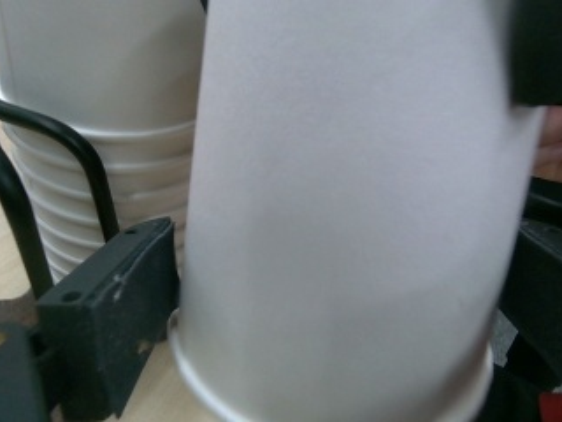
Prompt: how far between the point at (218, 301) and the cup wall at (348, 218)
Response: It comes to 1.3 in.

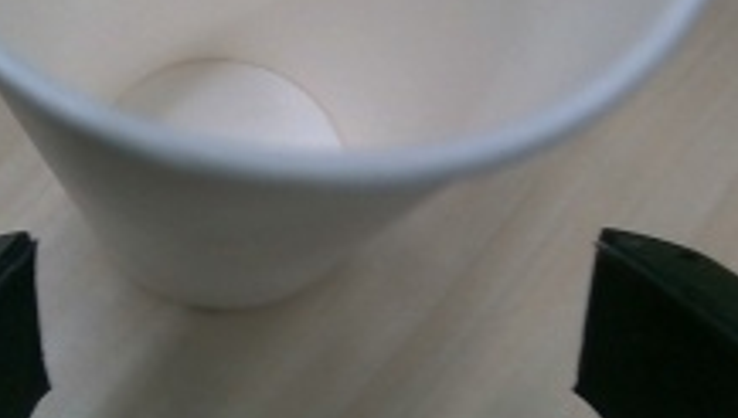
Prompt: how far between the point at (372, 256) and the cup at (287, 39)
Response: It comes to 2.1 in.

